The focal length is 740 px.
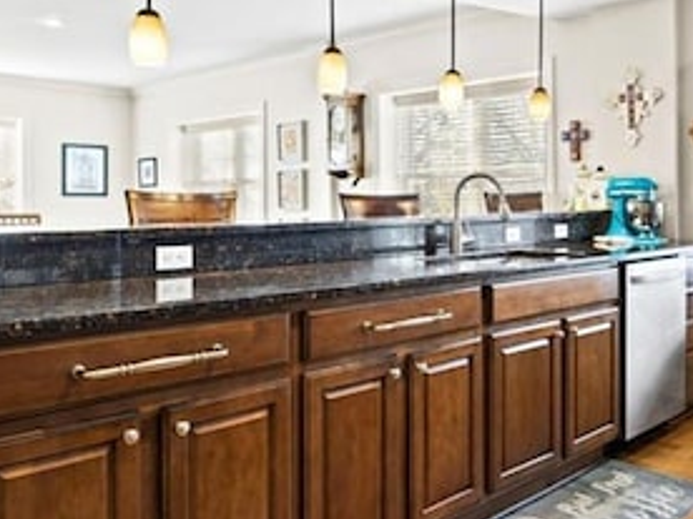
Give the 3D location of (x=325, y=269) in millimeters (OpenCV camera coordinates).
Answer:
(-57, 27, 2594)

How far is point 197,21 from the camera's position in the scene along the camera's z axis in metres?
5.84

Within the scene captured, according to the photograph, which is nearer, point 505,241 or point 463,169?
point 505,241

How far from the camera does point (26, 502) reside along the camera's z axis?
1.60 metres

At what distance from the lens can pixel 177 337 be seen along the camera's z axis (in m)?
1.77

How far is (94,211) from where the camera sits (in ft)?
29.9

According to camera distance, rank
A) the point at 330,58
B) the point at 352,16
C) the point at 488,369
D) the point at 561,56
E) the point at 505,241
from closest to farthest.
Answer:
1. the point at 488,369
2. the point at 330,58
3. the point at 505,241
4. the point at 561,56
5. the point at 352,16

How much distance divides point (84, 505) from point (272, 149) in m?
5.69

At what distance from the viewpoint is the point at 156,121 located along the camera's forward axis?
8.72m

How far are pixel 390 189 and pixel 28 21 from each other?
306 centimetres

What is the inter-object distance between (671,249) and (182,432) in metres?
2.66

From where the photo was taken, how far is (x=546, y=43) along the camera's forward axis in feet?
15.4

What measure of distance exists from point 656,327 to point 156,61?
2454 millimetres

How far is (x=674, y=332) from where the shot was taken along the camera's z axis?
3.49 metres

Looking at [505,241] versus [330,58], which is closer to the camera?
[330,58]

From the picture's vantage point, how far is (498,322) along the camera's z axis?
2594 millimetres

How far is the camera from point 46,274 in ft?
7.33

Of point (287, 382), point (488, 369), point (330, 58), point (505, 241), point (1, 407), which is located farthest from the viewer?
point (505, 241)

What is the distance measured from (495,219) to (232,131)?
15.5 feet

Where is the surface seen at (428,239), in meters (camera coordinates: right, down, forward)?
(0.38, -0.10, 3.31)

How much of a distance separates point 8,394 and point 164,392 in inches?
12.7

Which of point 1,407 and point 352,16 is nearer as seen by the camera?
point 1,407

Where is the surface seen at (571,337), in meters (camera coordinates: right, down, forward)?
(0.91, 0.31, 2.90)
